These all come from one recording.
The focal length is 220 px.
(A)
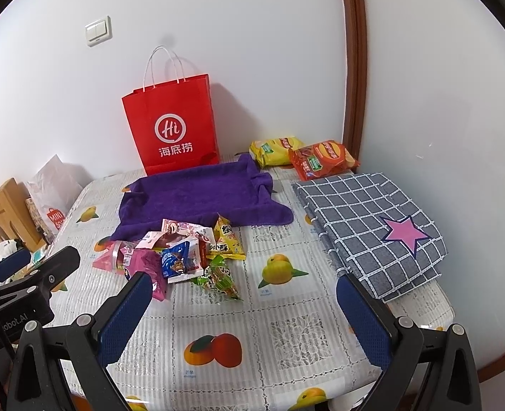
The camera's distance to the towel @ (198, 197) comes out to 21.1 in.
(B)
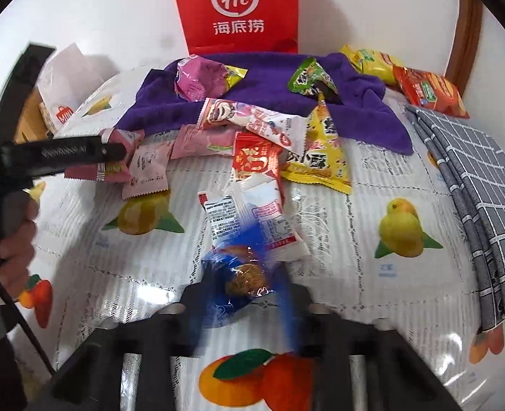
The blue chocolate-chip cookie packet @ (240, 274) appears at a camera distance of 4.4 in.
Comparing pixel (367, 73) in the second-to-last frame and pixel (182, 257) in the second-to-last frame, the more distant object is pixel (367, 73) in the second-to-last frame.
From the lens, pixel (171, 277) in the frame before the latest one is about 13.6 in away.
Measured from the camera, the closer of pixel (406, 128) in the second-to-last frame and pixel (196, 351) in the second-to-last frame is pixel (196, 351) in the second-to-last frame.
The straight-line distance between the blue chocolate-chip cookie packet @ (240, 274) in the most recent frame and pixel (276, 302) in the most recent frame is 1.9 in.
